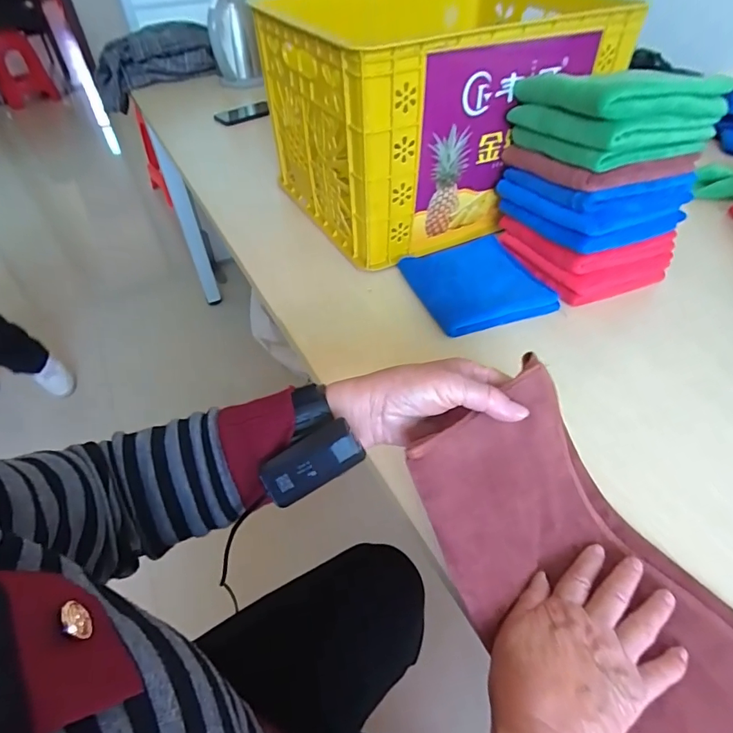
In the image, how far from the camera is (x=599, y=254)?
605 mm

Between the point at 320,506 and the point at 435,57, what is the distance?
0.620m

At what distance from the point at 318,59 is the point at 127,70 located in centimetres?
137.1

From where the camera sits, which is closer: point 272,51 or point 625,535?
point 625,535

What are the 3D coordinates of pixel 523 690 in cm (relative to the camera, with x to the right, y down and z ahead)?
(9.5, 19.6, 27.9)

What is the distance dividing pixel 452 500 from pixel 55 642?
0.225 m

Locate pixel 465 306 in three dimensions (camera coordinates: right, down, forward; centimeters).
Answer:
(13.1, -8.0, 61.1)

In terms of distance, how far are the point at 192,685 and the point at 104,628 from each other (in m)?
0.047

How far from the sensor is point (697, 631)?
338 millimetres

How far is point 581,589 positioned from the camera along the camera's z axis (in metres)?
0.343

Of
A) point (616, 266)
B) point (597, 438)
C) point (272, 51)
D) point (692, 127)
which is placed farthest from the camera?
point (272, 51)

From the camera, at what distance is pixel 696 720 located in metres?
0.301

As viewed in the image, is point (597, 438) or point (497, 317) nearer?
point (597, 438)

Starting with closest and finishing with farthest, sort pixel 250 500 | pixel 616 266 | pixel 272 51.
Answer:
1. pixel 250 500
2. pixel 616 266
3. pixel 272 51

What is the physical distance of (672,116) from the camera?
0.523 m

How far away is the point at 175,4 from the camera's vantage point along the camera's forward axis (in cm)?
169.2

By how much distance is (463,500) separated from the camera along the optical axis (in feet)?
1.041

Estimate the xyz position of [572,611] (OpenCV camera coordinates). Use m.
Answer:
(0.146, 0.173, 0.326)

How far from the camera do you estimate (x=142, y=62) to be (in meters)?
1.573

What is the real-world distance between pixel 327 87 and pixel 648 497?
24.42 inches

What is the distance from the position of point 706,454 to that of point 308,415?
0.417 meters

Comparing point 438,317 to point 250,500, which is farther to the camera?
point 438,317

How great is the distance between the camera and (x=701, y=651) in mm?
329
